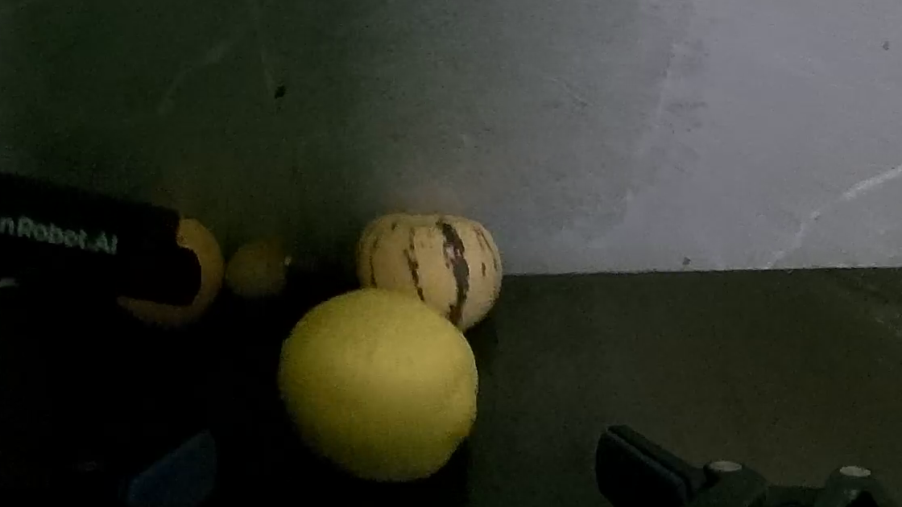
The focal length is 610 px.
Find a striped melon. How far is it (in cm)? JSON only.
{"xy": [434, 265], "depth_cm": 18.1}
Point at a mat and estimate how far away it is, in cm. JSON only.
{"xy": [724, 355], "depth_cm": 19.8}
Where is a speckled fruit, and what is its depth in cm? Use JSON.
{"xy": [211, 274], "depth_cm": 20.4}
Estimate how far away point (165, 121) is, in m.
0.20
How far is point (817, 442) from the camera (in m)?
0.17
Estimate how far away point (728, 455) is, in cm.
17.0
